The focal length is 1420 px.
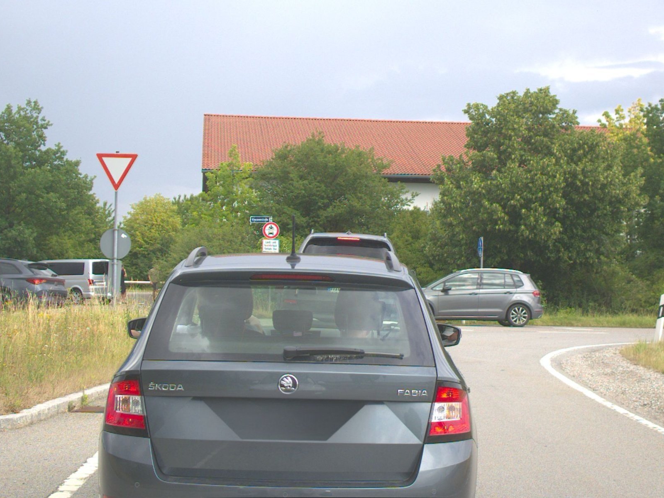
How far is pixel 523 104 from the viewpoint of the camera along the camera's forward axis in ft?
166

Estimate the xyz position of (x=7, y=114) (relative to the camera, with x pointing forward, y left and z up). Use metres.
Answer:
(65.51, 14.98, 6.17)

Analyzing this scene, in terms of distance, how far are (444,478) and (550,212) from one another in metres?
44.0

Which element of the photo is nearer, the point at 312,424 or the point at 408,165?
the point at 312,424

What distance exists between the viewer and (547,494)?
358 inches

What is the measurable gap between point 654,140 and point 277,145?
20.9m

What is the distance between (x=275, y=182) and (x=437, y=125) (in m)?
22.6

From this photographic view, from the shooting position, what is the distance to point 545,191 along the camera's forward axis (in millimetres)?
49152

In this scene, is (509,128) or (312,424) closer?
(312,424)

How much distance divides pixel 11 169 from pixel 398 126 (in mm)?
23383

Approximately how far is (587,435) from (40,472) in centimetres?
519

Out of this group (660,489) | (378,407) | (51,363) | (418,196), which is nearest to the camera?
(378,407)

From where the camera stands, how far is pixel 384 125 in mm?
78364

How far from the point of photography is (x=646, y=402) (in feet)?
53.2

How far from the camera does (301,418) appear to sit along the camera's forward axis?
5.47m

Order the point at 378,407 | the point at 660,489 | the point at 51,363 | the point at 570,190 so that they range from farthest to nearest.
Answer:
1. the point at 570,190
2. the point at 51,363
3. the point at 660,489
4. the point at 378,407

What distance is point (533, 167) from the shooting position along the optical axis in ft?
161

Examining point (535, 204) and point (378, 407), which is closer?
point (378, 407)

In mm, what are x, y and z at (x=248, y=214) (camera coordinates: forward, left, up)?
(61352, 3593, 1489)

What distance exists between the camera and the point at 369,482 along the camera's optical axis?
17.9ft

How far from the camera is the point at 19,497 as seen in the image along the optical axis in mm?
8373

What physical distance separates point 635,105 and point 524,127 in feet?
50.5

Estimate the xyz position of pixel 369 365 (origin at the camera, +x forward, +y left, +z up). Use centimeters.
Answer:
(551, -15, -45)
